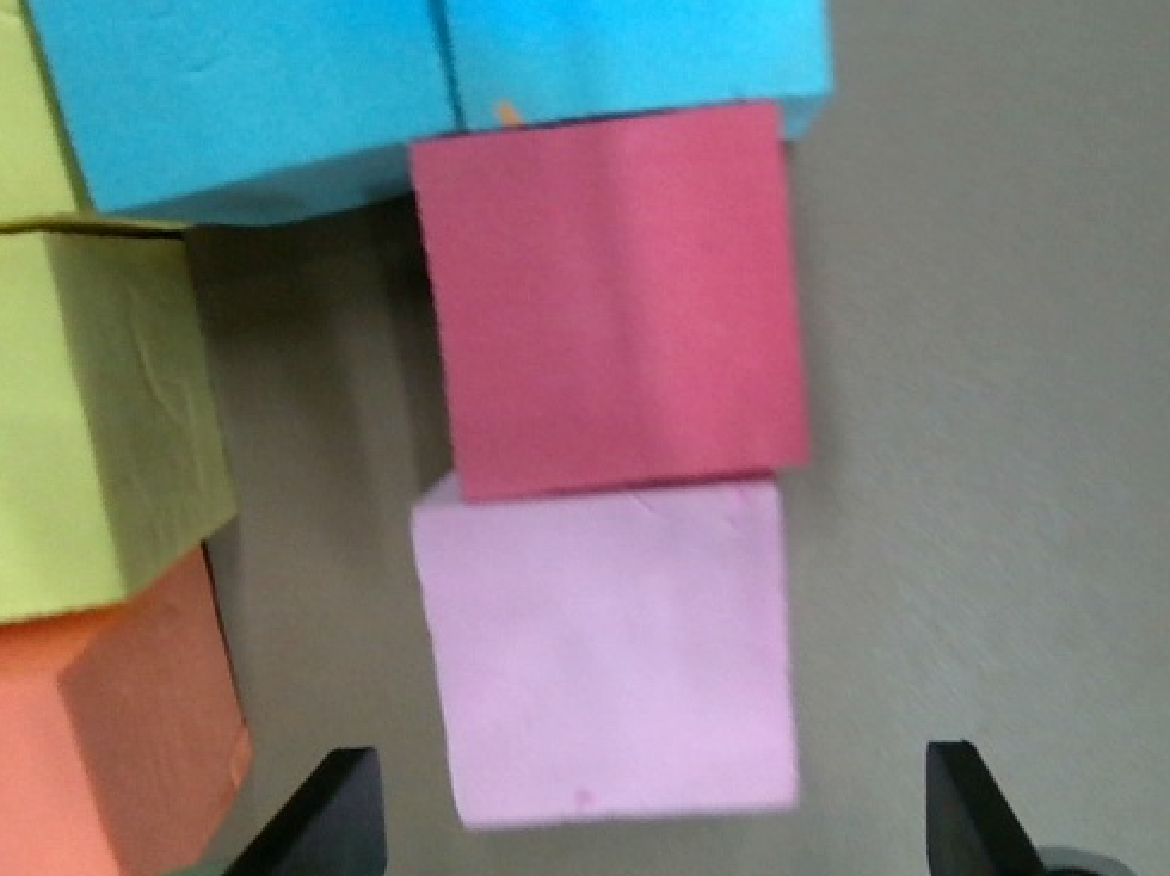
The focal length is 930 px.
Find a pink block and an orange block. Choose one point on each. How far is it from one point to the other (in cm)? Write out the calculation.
Pink block: at (602, 643), depth ≈ 16.2 cm
Orange block: at (94, 760), depth ≈ 16.4 cm
Offset across the image ≈ 9.4 cm
Depth offset = 16.4 − 16.2 = 0.2 cm
Straight-line distance = √(offset across the image² + depth offset²) = √(9.4² + 0.2²) = 9.4 cm
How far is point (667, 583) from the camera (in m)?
0.161
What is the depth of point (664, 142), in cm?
14.7
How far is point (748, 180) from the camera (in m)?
0.148
